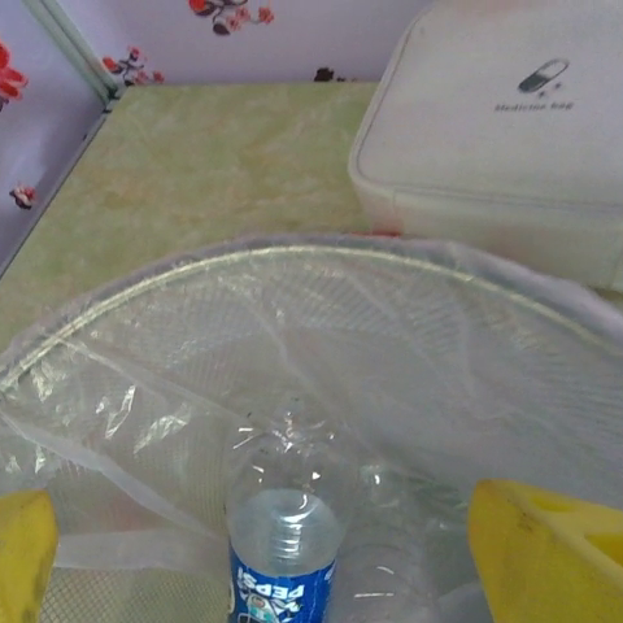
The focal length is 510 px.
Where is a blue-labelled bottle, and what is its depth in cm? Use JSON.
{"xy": [288, 545], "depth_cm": 24.1}
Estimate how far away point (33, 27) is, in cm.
73.7
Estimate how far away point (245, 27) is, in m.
0.624
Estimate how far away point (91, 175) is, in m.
0.723
